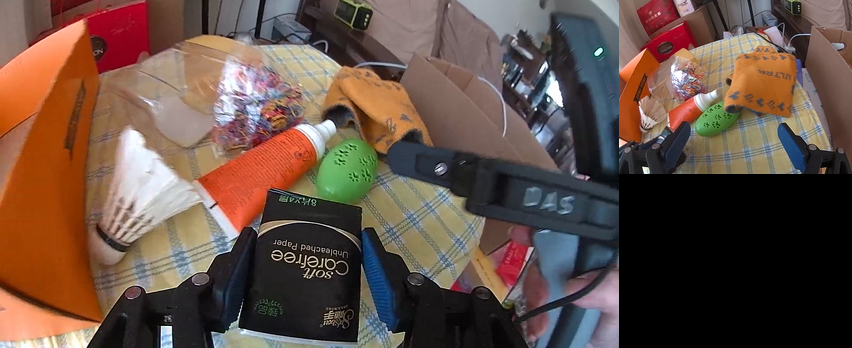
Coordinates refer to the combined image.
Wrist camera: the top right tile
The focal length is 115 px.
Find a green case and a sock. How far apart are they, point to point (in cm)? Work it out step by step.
Green case: pixel (716, 120), depth ≈ 15.8 cm
Sock: pixel (764, 82), depth ≈ 15.4 cm
Difference across the image ≈ 8.6 cm
Depth difference = 15.8 - 15.4 = 0.4 cm
Distance = sqrt(difference across the image^2 + depth difference^2) = sqrt(8.6^2 + 0.4^2) = 8.6 cm
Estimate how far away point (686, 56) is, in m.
0.222
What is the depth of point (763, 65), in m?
0.183
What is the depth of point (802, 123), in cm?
14.6
